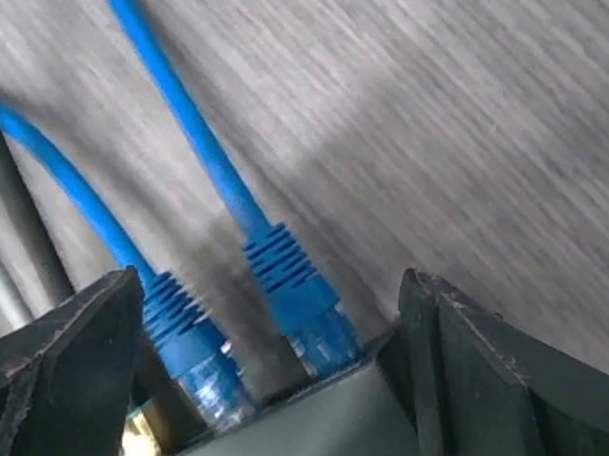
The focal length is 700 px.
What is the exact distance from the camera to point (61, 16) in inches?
7.03

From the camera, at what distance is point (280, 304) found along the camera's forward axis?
0.150 m

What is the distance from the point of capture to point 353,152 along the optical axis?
159 millimetres

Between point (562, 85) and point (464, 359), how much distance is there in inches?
2.73

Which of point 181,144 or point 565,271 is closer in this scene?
point 565,271

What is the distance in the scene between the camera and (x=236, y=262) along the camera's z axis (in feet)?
0.564

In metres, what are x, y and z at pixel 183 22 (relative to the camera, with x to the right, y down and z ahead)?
(-0.030, -0.051, 0.168)

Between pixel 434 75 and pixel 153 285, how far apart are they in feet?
0.261

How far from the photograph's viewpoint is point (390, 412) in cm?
13.9

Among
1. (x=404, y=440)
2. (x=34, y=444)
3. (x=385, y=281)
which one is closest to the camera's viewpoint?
(x=34, y=444)

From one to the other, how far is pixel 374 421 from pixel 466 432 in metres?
0.039

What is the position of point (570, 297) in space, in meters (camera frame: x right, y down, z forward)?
(0.057, 0.015, 0.149)

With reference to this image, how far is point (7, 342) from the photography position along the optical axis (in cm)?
10.0

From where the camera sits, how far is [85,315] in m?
0.112

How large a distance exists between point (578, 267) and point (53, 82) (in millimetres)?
137

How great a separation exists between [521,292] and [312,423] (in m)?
0.053

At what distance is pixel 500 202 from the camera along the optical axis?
0.495ft

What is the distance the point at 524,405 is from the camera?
0.081 m

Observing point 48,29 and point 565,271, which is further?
point 48,29

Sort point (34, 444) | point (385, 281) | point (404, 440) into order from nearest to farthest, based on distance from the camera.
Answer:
point (34, 444), point (404, 440), point (385, 281)

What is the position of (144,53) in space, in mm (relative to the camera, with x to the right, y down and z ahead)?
(-39, -42, 165)

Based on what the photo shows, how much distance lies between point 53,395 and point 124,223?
0.296 feet

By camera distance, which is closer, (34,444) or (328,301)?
(34,444)
